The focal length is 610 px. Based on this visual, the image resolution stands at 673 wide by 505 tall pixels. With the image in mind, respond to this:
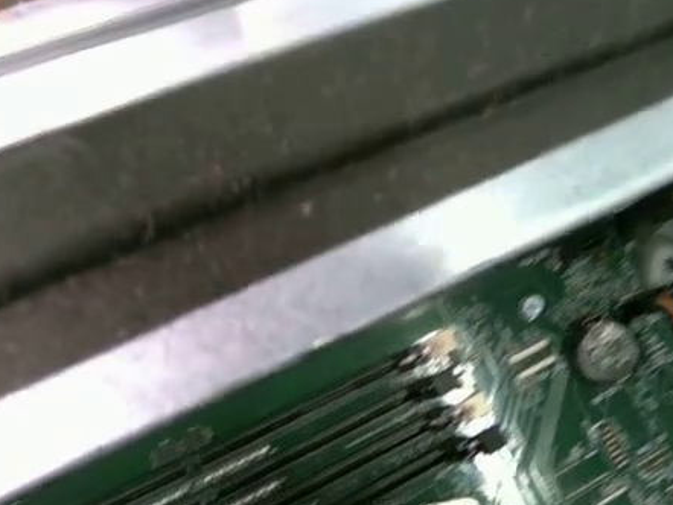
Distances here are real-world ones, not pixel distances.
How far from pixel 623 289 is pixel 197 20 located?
0.18 m

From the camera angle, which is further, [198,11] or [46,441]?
[198,11]

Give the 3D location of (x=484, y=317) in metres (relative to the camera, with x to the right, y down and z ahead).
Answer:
(0.048, 0.021, 0.196)

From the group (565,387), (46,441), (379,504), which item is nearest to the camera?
(46,441)

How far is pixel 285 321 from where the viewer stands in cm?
3.6

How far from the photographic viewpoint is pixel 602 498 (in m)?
0.18

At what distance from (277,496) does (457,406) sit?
5.8 centimetres

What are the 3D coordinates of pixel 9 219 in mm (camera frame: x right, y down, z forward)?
(-18, -2, 34)

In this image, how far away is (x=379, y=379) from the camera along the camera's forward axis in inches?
7.18

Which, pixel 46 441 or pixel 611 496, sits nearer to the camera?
pixel 46 441

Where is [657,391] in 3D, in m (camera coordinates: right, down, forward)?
(0.108, 0.047, 0.197)

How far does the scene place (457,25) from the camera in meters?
0.04

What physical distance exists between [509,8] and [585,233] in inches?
7.21

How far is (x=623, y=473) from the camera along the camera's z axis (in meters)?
0.19

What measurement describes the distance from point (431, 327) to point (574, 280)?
0.06 meters

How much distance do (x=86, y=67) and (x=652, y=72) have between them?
8.54 inches

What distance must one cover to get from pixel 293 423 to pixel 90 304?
5.86 inches

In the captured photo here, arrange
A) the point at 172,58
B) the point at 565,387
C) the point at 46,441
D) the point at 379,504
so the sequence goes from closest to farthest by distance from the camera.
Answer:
the point at 46,441
the point at 379,504
the point at 565,387
the point at 172,58

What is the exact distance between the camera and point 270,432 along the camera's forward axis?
174 millimetres

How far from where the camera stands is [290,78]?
3.9 cm

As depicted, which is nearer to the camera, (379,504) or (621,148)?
(621,148)

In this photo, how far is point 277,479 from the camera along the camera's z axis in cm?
17.0

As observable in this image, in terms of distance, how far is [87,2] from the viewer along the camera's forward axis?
0.23 m
